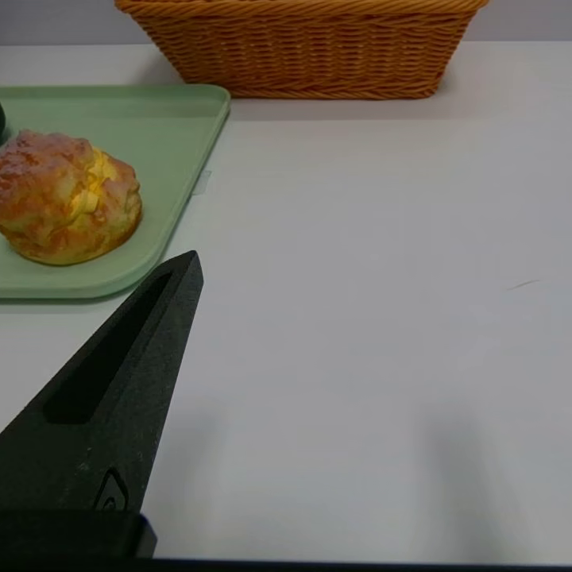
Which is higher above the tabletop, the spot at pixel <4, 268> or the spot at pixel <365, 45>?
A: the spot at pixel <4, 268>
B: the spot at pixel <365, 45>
B
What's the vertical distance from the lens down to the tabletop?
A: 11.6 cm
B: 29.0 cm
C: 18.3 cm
C
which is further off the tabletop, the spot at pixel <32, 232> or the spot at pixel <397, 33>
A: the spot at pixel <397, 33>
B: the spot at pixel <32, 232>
A
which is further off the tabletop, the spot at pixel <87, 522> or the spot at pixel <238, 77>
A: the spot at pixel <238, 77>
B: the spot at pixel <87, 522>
B
